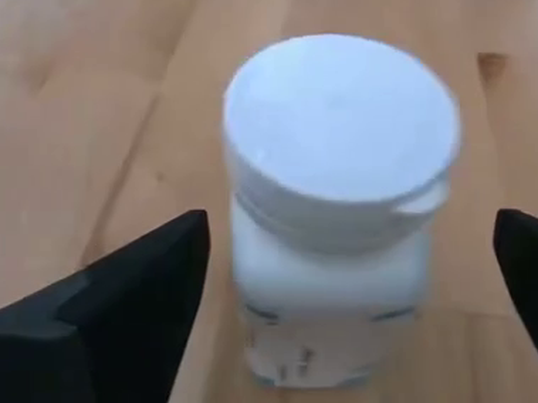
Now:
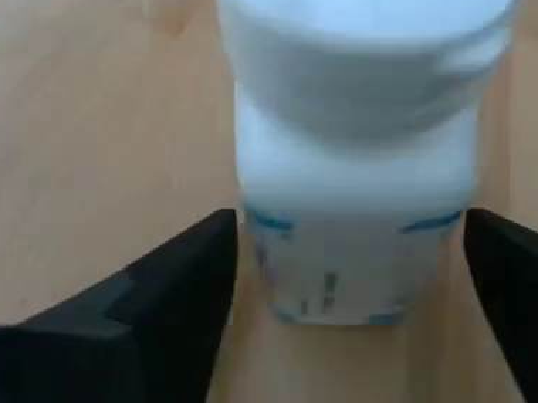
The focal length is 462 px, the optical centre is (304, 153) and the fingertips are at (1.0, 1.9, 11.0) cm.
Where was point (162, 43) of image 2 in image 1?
[28, 93]
